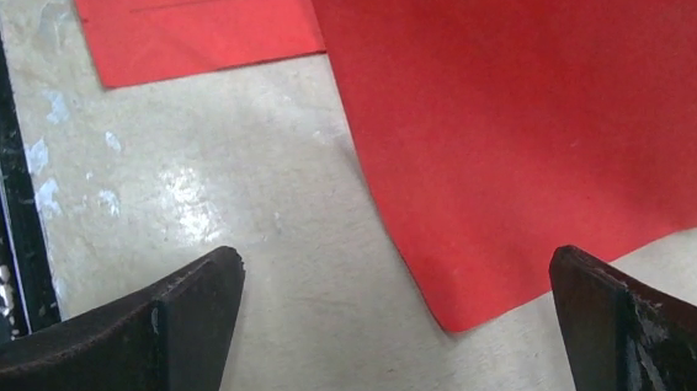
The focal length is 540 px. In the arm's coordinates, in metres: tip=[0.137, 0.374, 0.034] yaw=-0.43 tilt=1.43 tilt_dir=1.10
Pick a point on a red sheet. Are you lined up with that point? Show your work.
Red sheet: at (654, 26)
Going straight down, the gripper lands at: (373, 289)
Offset right in the image ≈ 0.063 m
Offset up in the image ≈ 0.060 m
Image right, in the arm's axes = (cos(yaw), sin(yaw)) = (cos(-0.43), sin(-0.43)) = (0.909, -0.417)
Image up, in the arm's axes = (-sin(yaw), cos(yaw)) = (0.417, 0.909)
Move = offset right × image right + offset up × image up = 0.063 × (0.909, -0.417) + 0.060 × (0.417, 0.909) = (0.082, 0.028) m
Target = tip + move = (0.137, 0.374) + (0.082, 0.028) = (0.219, 0.402) m
Distance to move = √(0.082² + 0.028²) = 0.087 m
Lined up (within 0.02 m)? 0.087 ≥ 0.02, so no
